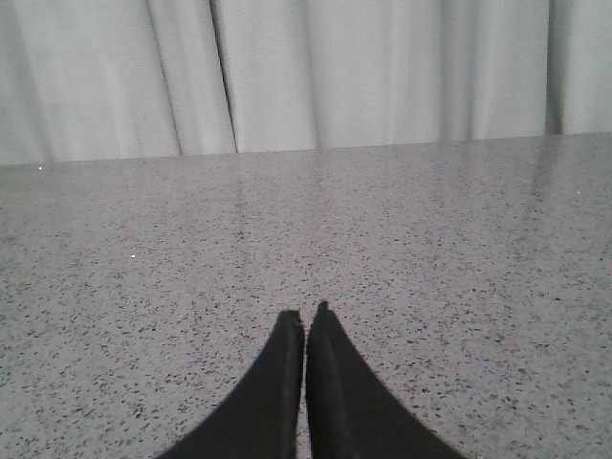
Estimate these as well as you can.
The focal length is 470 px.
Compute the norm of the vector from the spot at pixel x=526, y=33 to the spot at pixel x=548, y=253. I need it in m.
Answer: 0.337
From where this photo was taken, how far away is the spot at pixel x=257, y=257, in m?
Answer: 0.345
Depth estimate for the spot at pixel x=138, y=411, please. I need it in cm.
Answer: 21.5
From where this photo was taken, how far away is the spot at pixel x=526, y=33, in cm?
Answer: 55.4
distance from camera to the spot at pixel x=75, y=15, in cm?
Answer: 54.8
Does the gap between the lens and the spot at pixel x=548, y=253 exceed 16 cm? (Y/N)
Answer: Y
